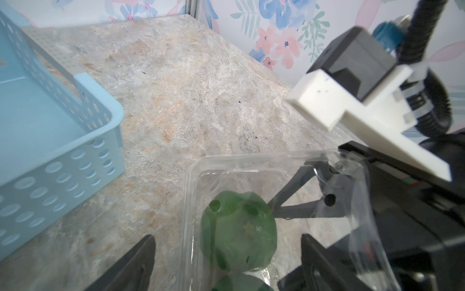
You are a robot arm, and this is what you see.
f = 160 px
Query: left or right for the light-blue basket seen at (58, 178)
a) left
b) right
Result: a) left
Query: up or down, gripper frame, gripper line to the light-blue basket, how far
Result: 13 mm up
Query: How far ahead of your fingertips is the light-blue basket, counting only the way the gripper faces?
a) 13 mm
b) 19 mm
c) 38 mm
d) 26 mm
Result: c) 38 mm
